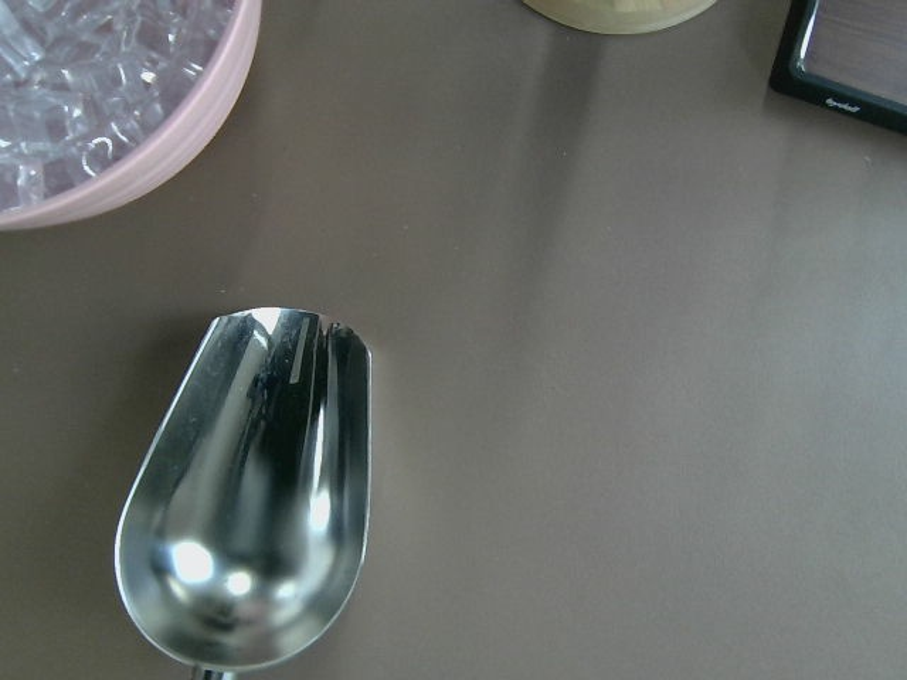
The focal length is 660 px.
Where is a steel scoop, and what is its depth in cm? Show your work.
Pixel: (244, 523)
Edge pixels: (150, 449), (364, 544)
Size in the image = √((364 − 150)² + (544 − 449)²) = 234 px
Actual size ≈ 9.5 cm
Distance = focal length × actual size ÷ size in the image = 660 × 9.5 ÷ 234 = 26.8 cm
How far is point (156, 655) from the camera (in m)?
0.297
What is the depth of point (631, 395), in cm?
31.0
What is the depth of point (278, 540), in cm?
27.5
